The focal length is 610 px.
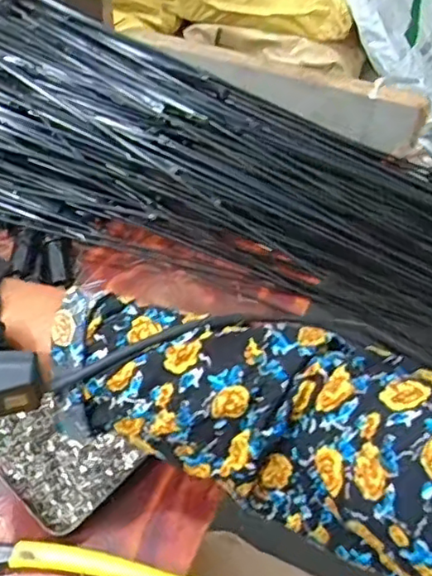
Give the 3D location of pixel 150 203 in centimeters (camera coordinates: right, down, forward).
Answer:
(-5.2, -6.7, 47.3)

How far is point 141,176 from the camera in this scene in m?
0.474

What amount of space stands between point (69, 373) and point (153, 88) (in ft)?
0.942

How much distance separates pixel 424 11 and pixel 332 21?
0.279 m

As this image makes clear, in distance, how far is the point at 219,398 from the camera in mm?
291

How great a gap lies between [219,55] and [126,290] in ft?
0.692

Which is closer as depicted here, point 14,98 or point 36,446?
point 36,446

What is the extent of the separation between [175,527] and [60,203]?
0.832 ft

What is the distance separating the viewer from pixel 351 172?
1.584 ft

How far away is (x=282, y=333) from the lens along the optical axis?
0.314m

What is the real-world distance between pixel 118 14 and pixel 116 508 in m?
1.332

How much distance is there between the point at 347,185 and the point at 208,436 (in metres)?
0.253

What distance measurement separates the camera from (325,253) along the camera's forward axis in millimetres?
473

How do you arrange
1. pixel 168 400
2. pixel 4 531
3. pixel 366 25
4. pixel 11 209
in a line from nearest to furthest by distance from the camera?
pixel 168 400 → pixel 4 531 → pixel 11 209 → pixel 366 25

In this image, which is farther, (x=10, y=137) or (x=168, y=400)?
(x=10, y=137)

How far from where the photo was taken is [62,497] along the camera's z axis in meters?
0.369

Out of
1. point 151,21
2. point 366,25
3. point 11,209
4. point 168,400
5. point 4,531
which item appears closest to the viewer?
point 168,400

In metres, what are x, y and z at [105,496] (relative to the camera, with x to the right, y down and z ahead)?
(-0.067, 0.124, 0.373)

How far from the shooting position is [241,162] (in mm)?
480

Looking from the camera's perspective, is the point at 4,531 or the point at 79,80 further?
the point at 79,80

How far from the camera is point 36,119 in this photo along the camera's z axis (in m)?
0.484

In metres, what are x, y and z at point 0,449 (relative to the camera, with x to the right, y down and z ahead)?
(-0.135, 0.101, 0.379)

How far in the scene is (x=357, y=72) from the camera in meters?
1.349
